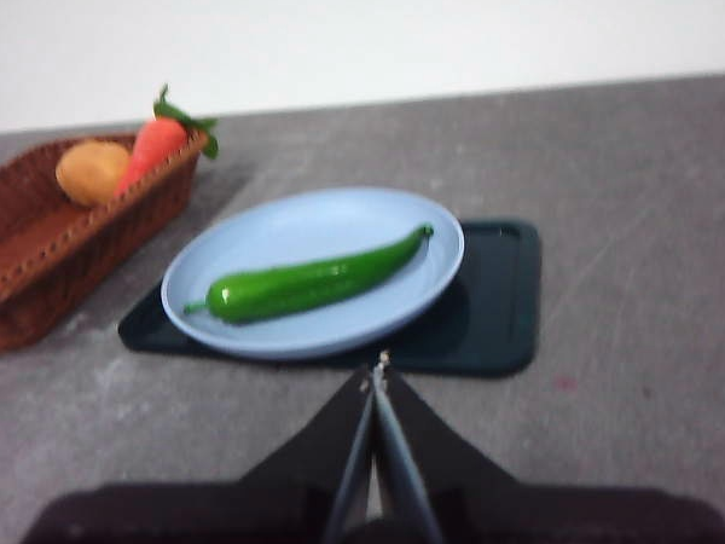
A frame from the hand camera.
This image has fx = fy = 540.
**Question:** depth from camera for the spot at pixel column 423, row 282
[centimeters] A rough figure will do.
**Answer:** around 35 cm

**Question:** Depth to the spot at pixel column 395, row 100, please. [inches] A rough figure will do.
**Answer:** around 29 in

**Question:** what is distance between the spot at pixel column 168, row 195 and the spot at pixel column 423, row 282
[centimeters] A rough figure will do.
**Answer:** around 26 cm

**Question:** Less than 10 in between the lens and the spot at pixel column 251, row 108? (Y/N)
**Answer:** N

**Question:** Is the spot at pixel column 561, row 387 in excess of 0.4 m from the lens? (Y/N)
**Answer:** N

